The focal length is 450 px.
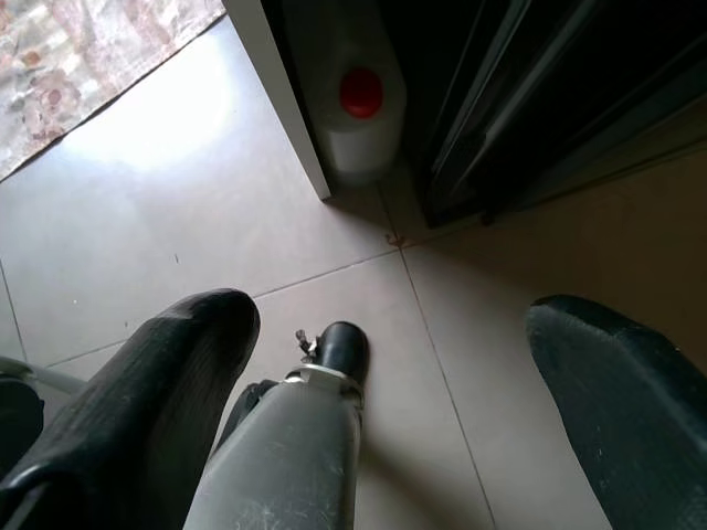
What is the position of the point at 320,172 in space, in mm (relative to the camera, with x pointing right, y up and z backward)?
(-40, 108, -532)

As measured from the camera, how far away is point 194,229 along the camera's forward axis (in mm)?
678

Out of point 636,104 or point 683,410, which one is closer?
point 683,410

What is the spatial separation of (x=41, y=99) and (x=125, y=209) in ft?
0.763

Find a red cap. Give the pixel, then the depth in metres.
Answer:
(354, 99), 0.435 metres

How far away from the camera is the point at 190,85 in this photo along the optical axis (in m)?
0.695

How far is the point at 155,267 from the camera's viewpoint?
0.679m

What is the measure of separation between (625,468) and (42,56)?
92.2cm

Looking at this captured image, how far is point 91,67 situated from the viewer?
70.9 cm

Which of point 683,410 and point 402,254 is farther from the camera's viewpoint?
point 402,254

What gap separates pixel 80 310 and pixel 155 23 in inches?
18.50

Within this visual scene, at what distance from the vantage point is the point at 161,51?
0.703 m

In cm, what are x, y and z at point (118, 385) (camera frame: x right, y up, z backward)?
(-3.2, -1.7, -6.1)

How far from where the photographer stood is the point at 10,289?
2.270ft

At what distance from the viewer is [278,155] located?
26.62 inches

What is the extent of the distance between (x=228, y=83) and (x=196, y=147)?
0.368 ft

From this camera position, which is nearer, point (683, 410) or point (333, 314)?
point (683, 410)

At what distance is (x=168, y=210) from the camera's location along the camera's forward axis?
0.683m
